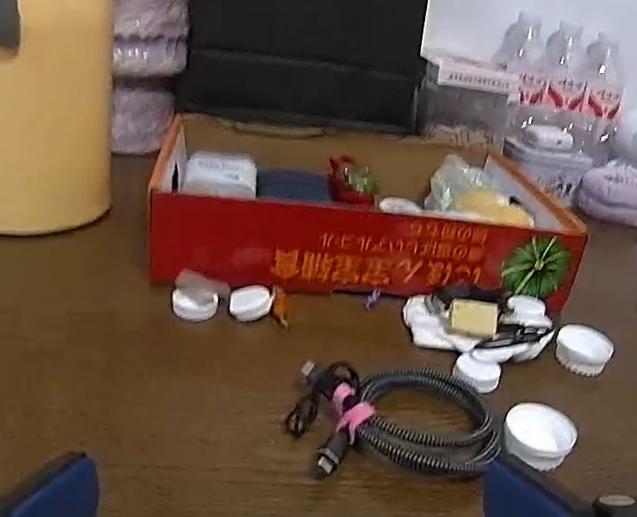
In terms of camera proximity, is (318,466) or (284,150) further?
(284,150)

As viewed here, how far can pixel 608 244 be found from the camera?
2.227 ft

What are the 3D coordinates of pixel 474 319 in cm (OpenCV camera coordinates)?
(10.2, 3.9, 42.4)

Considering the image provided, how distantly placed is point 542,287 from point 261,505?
0.30 meters

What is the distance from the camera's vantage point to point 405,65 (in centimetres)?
71.1

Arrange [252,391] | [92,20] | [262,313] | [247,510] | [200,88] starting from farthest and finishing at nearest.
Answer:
1. [200,88]
2. [92,20]
3. [262,313]
4. [252,391]
5. [247,510]

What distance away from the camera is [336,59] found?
2.313ft

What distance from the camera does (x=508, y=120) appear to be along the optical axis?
80.6 centimetres

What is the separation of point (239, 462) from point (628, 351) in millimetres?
317

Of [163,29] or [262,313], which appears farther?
[163,29]

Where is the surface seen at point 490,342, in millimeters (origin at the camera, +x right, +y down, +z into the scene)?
(112, 53, 417)

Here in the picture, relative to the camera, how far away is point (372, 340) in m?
0.43

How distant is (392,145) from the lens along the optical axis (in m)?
0.66

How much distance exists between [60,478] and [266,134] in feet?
1.80

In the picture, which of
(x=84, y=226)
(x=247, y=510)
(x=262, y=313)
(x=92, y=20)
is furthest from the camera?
(x=84, y=226)

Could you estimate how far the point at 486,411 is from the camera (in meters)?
0.35

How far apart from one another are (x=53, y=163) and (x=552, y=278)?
39.8 cm

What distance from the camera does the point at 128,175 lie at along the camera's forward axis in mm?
660

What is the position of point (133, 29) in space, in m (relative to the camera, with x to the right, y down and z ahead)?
(-0.193, -0.245, 0.654)

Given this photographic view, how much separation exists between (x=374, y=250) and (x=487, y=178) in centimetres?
23.0

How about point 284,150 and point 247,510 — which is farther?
point 284,150

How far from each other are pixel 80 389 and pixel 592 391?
0.32 meters

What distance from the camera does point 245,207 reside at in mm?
435
